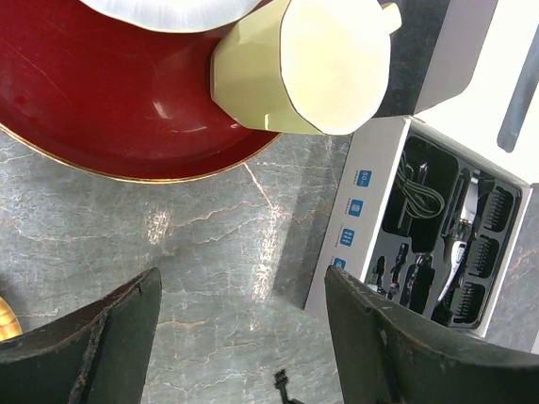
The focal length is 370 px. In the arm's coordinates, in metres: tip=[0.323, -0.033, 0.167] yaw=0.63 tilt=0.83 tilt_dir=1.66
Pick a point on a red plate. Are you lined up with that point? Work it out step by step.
Red plate: at (54, 94)
Spot straight below the gripper: (144, 217)
Error right in the image ≈ -0.055 m
Error up in the image ≈ 0.086 m
Image right, in the arm's axes = (cos(yaw), sin(yaw)) = (cos(0.63), sin(0.63)) = (0.808, 0.589)
Image up, in the arm's axes = (-sin(yaw), cos(yaw)) = (-0.589, 0.808)
Move = error right * image right + error up * image up = -0.055 * (0.808, 0.589) + 0.086 * (-0.589, 0.808) = (-0.095, 0.037) m
Goal = tip + move = (0.323, -0.033) + (-0.095, 0.037) = (0.228, 0.004) m
Distance to move = sqrt((-0.095)^2 + 0.037^2) = 0.102 m
Lined up (within 0.02 m)? 0.102 >= 0.02, so no
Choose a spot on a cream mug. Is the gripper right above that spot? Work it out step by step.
Cream mug: at (317, 61)
Spot straight below the gripper: (144, 217)
Error right in the image ≈ 0.068 m
Error up in the image ≈ 0.097 m
Image right, in the arm's axes = (cos(yaw), sin(yaw)) = (cos(0.63), sin(0.63)) = (0.808, 0.589)
Image up, in the arm's axes = (-sin(yaw), cos(yaw)) = (-0.589, 0.808)
Move = error right * image right + error up * image up = 0.068 * (0.808, 0.589) + 0.097 * (-0.589, 0.808) = (-0.002, 0.118) m
Goal = tip + move = (0.323, -0.033) + (-0.002, 0.118) = (0.321, 0.085) m
Distance to move = sqrt((-0.002)^2 + 0.118^2) = 0.118 m
Lined up (within 0.02 m)? 0.118 >= 0.02, so no
